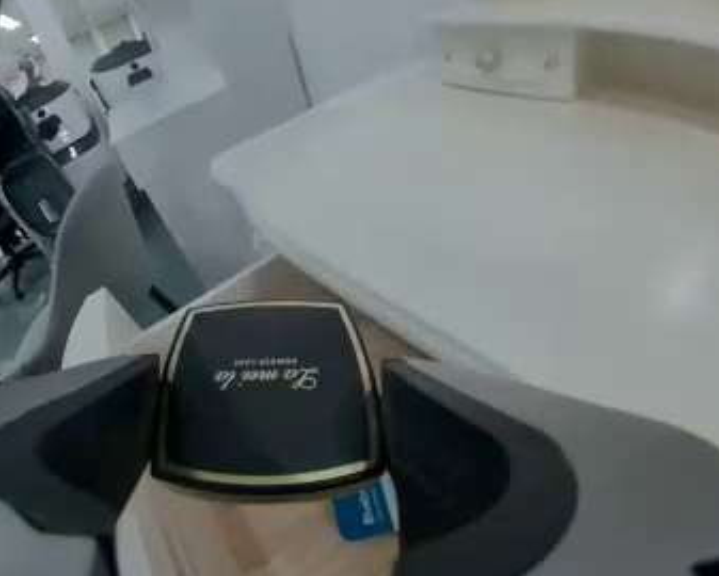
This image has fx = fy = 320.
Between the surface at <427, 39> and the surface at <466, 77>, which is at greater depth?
Looks like the surface at <427, 39>.
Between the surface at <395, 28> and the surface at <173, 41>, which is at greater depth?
Looks like the surface at <173, 41>.
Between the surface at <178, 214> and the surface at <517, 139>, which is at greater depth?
Looks like the surface at <178, 214>.
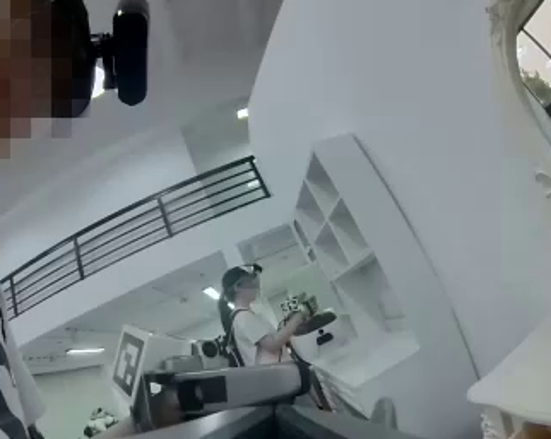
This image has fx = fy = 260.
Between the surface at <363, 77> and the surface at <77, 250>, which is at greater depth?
Looks like the surface at <77, 250>.
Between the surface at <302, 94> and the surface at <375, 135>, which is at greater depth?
Looks like the surface at <302, 94>.
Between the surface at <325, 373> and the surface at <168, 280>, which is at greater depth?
Looks like the surface at <168, 280>.
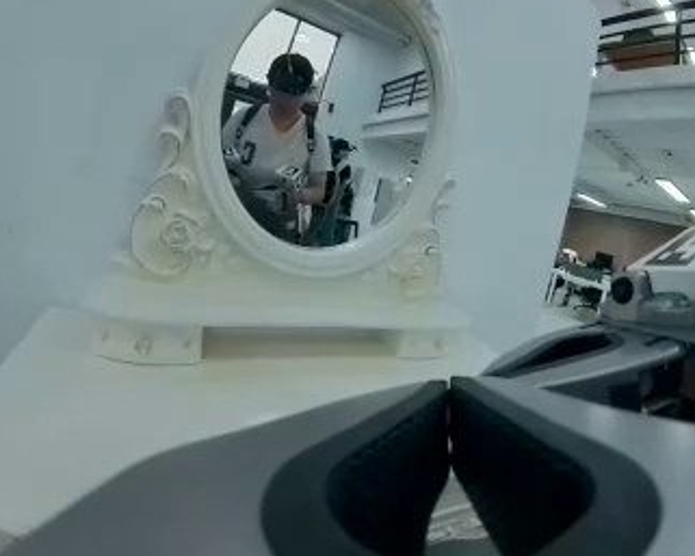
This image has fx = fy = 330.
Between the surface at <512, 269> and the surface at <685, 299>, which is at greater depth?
Looks like the surface at <512, 269>.
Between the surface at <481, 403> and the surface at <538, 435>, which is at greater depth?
Looks like the surface at <481, 403>.
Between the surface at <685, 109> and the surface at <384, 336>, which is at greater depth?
Looks like the surface at <685, 109>.
